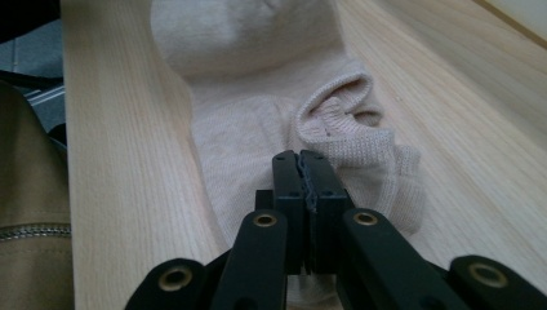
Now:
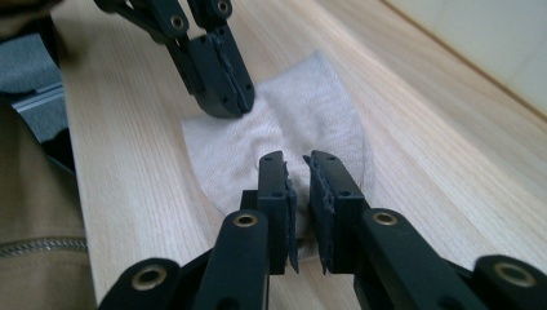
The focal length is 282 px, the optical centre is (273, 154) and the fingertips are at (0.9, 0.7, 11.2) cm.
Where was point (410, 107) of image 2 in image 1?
[454, 95]
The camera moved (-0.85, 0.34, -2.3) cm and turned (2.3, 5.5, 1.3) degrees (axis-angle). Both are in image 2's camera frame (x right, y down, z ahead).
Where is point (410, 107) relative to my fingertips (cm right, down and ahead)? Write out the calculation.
In image 1: (454, 95)
Lens distortion: small
Without the rotation = (454, 95) rotated by (-2.3, -5.5, -1.3) degrees = (416, 106)
Parallax in x = 416 - 410 = 6 px, too small to triangulate
Depth: about 15.9 cm
Right of the camera = (x - centre x) * depth / focal length = (410 - 273) * 15.9 / 282 = 7.7 cm
Down from the camera = (y - centre y) * depth / focal length = (107 - 154) * 15.9 / 282 = -2.7 cm
From the fingertips = (right, down, depth) - fingertips = (7.7, -2.7, 15.9) - (0.9, 0.7, 11.2) = (6.8, -3.4, 4.7) cm
Between the fingers? no
